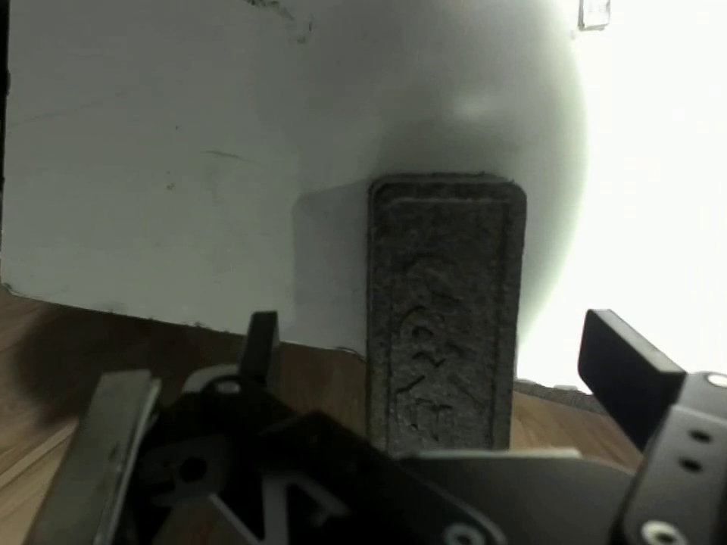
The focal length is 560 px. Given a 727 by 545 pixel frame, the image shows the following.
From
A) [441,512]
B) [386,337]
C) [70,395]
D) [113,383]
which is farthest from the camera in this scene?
[70,395]

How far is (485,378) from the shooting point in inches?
7.69

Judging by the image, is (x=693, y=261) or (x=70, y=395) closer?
(x=693, y=261)

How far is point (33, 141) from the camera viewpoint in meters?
0.22

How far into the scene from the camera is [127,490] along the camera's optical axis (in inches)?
3.24

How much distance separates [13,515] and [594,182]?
0.54m

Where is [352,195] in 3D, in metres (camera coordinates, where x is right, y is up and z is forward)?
(-0.004, 0.030, 0.217)

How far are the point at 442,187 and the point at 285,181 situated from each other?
2.60 inches

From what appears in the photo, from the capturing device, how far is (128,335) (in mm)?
968

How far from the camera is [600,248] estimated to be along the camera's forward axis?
0.22m

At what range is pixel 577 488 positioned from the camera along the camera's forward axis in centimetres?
9.1

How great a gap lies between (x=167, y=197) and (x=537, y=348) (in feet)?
0.52

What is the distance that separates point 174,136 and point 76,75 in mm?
45

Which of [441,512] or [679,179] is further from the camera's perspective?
[679,179]

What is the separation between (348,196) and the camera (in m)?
0.22

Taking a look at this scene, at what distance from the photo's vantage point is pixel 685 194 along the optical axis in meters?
0.21

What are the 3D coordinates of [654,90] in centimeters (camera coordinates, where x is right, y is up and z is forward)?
(10.4, 6.5, 20.5)

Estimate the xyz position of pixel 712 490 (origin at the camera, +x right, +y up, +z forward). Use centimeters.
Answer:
(5.0, -3.1, 8.3)

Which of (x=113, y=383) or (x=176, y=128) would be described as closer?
(x=113, y=383)

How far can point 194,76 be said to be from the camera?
0.696 feet

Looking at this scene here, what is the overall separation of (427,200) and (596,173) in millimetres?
72

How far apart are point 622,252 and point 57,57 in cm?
23.2

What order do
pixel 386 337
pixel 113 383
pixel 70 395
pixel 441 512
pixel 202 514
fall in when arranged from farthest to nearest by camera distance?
pixel 70 395 → pixel 202 514 → pixel 386 337 → pixel 113 383 → pixel 441 512
